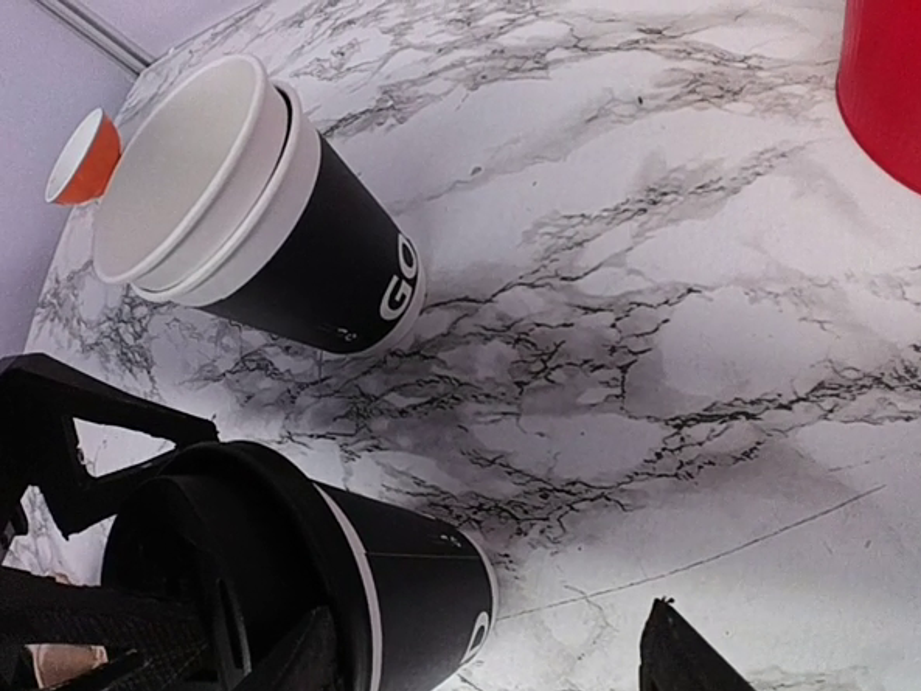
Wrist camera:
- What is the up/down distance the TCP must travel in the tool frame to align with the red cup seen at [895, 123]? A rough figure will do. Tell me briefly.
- About 107 mm up.
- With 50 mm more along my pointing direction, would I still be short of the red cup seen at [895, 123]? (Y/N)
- Y
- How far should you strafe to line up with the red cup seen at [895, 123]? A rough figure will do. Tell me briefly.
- Something like 155 mm right.
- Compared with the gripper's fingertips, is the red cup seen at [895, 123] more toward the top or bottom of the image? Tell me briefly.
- The red cup seen at [895, 123] is nearer the top of the image than the gripper's fingertips.
